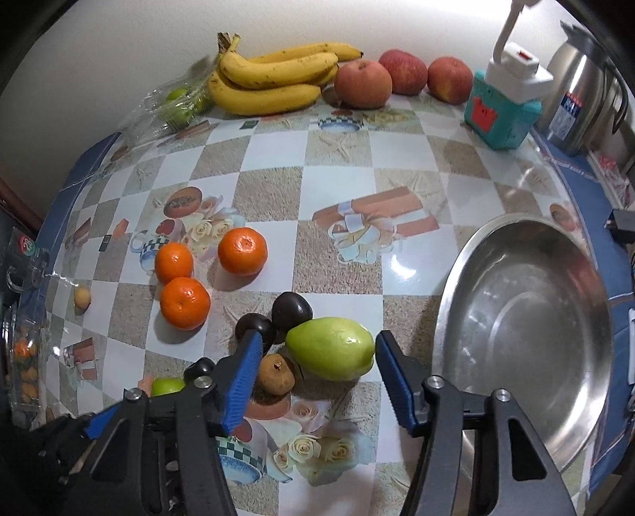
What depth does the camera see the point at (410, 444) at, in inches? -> 5.0 in
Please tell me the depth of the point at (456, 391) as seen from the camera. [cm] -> 6.6 cm
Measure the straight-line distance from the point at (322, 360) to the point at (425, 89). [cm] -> 40.3 cm
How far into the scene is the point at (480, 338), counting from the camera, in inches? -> 5.8 in
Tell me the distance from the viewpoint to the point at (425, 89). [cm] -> 27.3 cm
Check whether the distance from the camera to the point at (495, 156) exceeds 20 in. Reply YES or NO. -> NO
